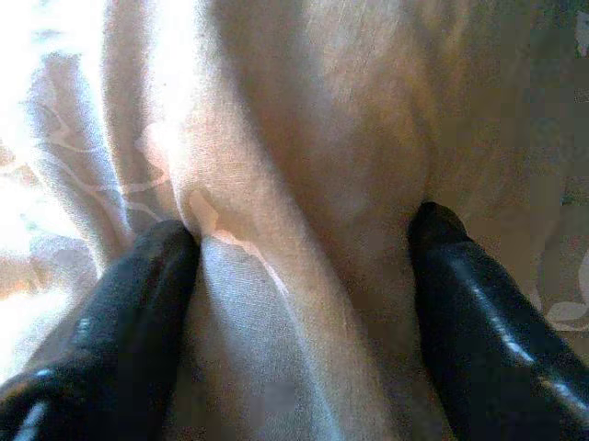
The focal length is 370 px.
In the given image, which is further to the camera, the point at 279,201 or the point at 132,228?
the point at 132,228

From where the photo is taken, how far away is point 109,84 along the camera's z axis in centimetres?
8.8

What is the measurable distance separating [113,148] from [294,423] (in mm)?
73

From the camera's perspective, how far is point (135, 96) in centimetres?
8.5

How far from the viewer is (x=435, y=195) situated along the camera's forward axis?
8.9 centimetres

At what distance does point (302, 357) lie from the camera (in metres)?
0.07

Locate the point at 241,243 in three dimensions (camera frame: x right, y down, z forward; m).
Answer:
(-0.010, 0.005, 0.076)

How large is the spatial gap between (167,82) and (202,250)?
0.123 ft

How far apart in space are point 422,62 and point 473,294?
0.05 m

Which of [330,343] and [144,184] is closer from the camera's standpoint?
[330,343]

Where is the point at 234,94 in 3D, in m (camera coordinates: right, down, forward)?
(-0.011, -0.023, 0.070)

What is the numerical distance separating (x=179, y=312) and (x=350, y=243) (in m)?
0.04

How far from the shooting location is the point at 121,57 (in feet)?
0.29

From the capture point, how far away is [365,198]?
0.08 metres

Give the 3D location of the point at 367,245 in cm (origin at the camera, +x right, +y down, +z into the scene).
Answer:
(1.6, 0.6, 7.6)

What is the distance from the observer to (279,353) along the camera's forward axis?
0.07 meters

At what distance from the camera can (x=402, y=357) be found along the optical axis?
75 mm

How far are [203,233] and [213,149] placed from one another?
0.02m

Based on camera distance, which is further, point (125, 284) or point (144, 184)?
point (144, 184)

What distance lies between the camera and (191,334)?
0.265 feet

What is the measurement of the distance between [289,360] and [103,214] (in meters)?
0.06
